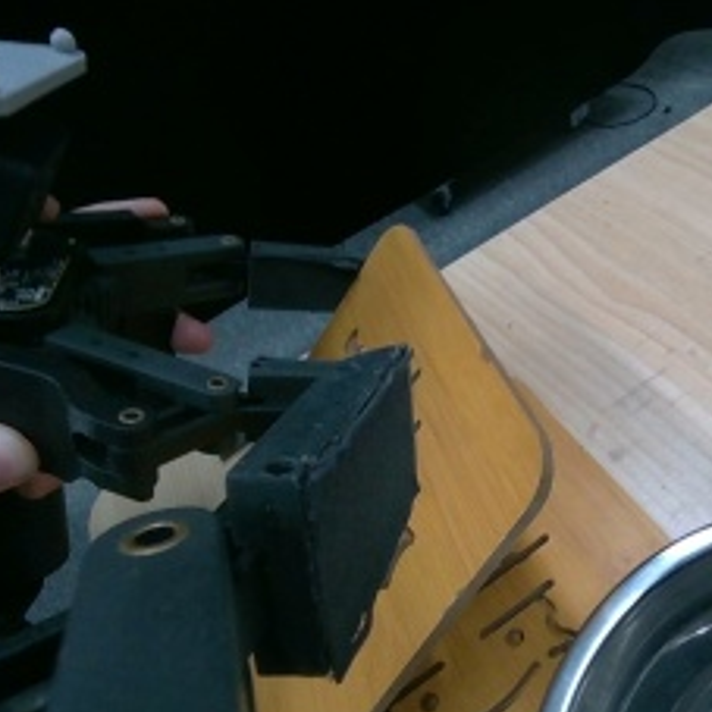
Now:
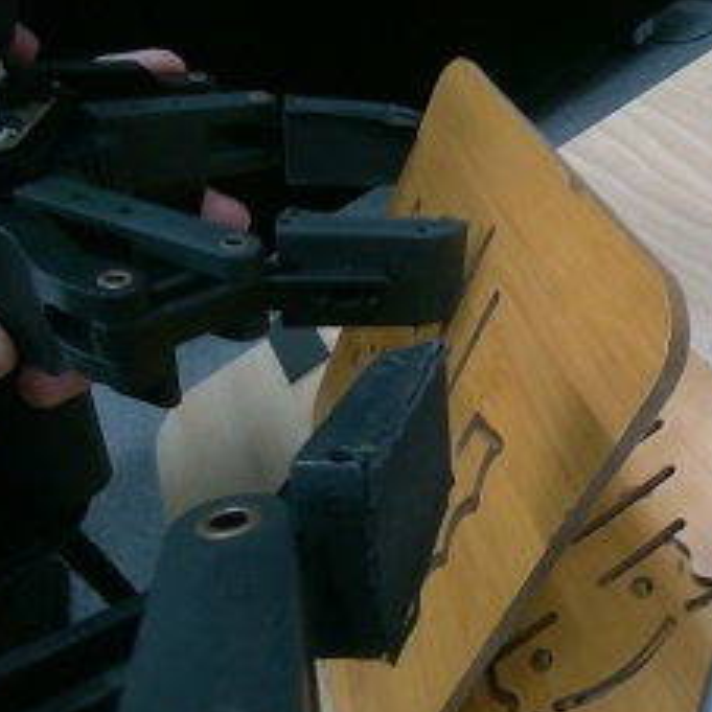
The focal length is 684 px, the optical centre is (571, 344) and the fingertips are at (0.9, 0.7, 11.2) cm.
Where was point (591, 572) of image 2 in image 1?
[476, 626]
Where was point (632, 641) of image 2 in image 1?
[504, 683]
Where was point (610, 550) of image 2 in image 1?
[492, 606]
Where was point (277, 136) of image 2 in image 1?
[242, 273]
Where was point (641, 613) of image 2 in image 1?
[513, 659]
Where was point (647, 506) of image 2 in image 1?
[525, 569]
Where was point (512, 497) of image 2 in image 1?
[418, 577]
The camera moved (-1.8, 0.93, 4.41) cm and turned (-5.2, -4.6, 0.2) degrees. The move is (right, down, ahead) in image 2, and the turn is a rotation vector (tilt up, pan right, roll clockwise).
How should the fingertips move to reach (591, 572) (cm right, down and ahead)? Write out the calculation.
Match in image 1: (476, 626)
Lens distortion: small
With the camera's turn undone = (476, 626) rotated by (5.2, 4.6, -0.2) degrees = (534, 554)
Disparity in x = 534 - 591 = -57 px
Pixels from centre = 534 - 571 = -37 px
Depth = (focal length × move right - pixels from centre × move ahead) / disparity = (684 × (-1.8) - (-37) × 4.41) / (-57) = (-1231.2 - (-163.17)) / (-57) = -1068.03 / (-57) = 18.7 cm
Right of the camera = (x - centre x) × depth / focal length = (591 - 571) × 18.7 / 684 = 0.5 cm
Down from the camera = (y - centre y) × depth / focal length = (572 - 344) × 18.7 / 684 = 6.2 cm
Offset = (right, down, depth) - fingertips = (0.5, 6.2, 18.7) - (0.9, 0.7, 11.2) = (-0.4, 5.5, 7.5) cm
Between the fingers? no
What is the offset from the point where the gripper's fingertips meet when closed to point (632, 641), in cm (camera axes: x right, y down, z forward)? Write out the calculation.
Match in image 1: (504, 683)
Lens distortion: small
With the camera's turn undone = (504, 683) rotated by (5.2, 4.6, -0.2) degrees = (562, 608)
Disparity in x = 562 - 632 = -70 px
Pixels from centre = 562 - 571 = -9 px
Depth = (focal length × move right - pixels from centre × move ahead) / disparity = (684 × (-1.8) - (-9) × 4.41) / (-70) = (-1231.2 - (-39.69)) / (-70) = -1191.51 / (-70) = 17.0 cm
Right of the camera = (x - centre x) × depth / focal length = (632 - 571) × 17.0 / 684 = 1.5 cm
Down from the camera = (y - centre y) × depth / focal length = (641 - 344) × 17.0 / 684 = 7.4 cm
Offset = (right, down, depth) - fingertips = (1.5, 7.4, 17.0) - (0.9, 0.7, 11.2) = (0.6, 6.7, 5.8) cm
Between the fingers? no
